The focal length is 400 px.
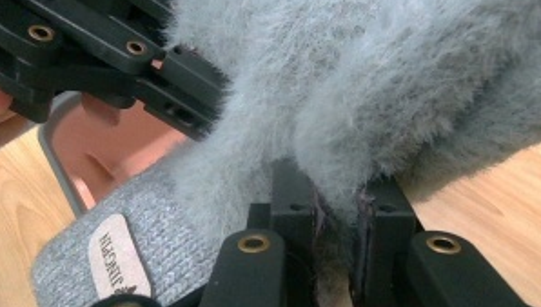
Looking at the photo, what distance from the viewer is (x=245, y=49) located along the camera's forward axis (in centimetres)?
11.8

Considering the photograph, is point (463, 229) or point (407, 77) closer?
point (407, 77)

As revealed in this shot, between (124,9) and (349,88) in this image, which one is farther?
(124,9)

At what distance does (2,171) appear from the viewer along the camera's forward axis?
41.1 cm

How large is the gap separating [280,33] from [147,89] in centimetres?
4.3

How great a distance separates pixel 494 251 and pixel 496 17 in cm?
25.7

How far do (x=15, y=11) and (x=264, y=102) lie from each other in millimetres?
66

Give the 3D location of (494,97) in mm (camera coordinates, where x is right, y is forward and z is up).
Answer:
(44, 75, 11)

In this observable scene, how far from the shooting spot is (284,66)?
0.11 m

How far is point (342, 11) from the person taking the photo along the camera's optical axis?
0.341 ft

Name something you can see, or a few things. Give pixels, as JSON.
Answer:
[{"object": "small label", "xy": [117, 269]}]

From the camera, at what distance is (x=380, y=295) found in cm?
7.7

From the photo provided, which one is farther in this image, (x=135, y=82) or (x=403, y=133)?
(x=135, y=82)

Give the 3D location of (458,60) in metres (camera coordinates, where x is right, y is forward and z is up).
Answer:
(0.035, 0.072, 0.017)

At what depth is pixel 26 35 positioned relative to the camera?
0.10 m

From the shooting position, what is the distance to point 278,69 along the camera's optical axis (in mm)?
112

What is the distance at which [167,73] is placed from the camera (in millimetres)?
121

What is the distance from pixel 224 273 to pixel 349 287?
0.04 meters
